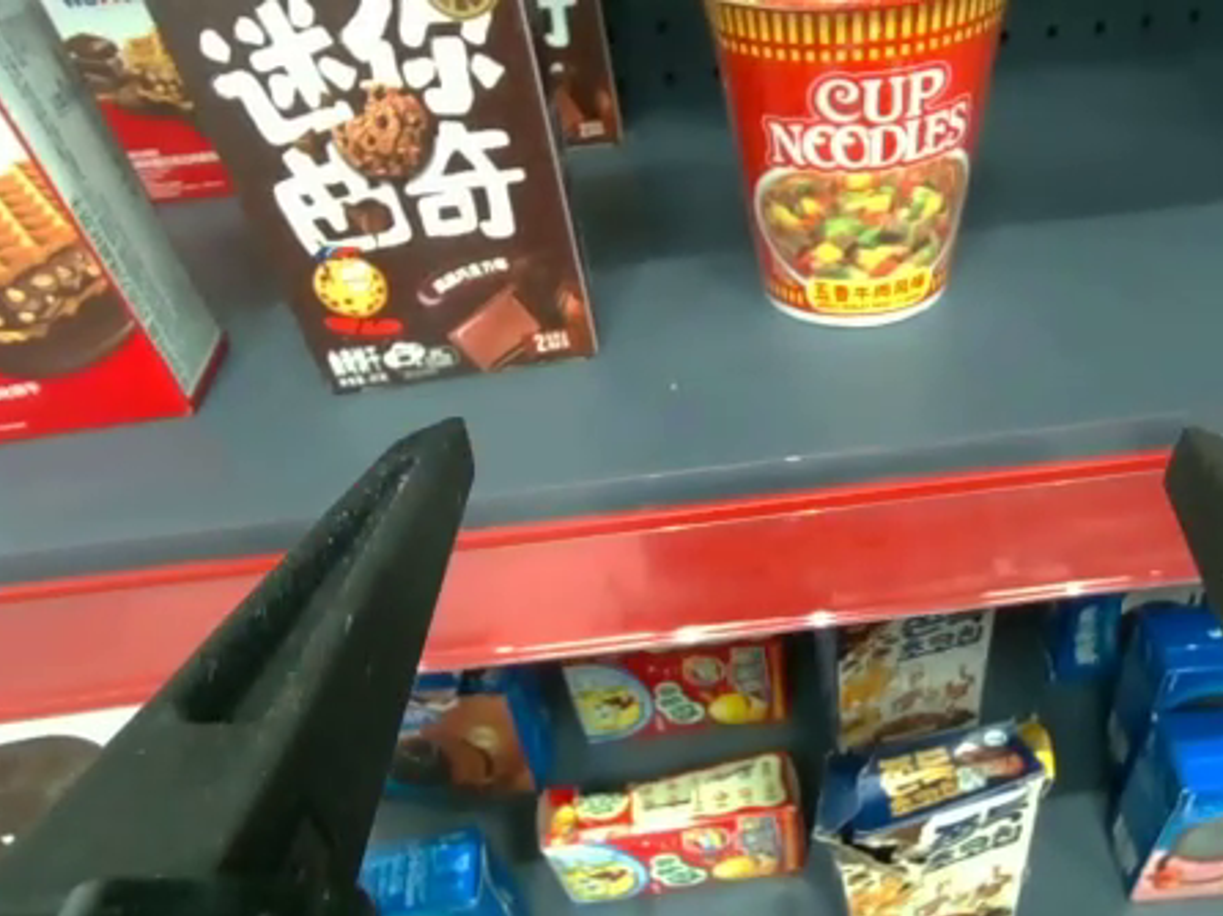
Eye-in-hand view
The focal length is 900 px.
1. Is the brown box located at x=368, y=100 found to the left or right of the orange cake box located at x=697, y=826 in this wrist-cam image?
left
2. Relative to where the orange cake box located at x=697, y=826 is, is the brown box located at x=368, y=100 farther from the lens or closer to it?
closer
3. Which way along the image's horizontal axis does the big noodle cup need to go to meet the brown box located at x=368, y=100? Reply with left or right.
left
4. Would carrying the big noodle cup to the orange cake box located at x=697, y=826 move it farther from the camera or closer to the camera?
farther
